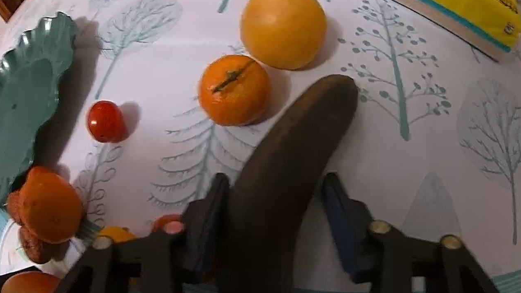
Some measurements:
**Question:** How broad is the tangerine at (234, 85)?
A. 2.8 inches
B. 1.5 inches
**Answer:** B. 1.5 inches

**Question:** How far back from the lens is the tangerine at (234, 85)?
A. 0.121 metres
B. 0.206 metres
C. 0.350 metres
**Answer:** A. 0.121 metres

